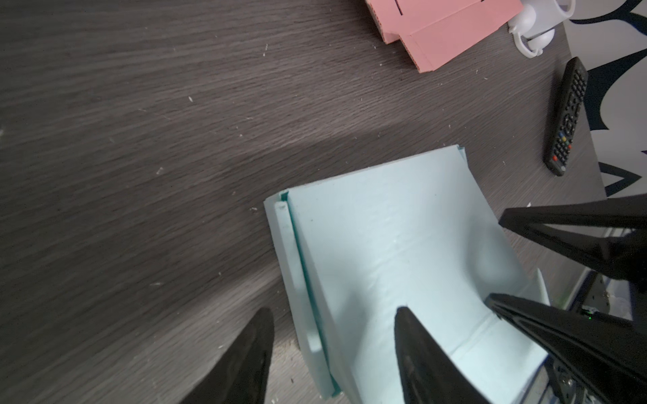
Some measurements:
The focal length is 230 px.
### Work out which of the point at (x=433, y=209) and the point at (x=531, y=390) is closer to the camera.
The point at (x=433, y=209)

### nearer the camera? the point at (x=306, y=385) or the point at (x=568, y=326)
The point at (x=568, y=326)

### Give me the range from the camera to the point at (x=437, y=139).
~22.7 cm

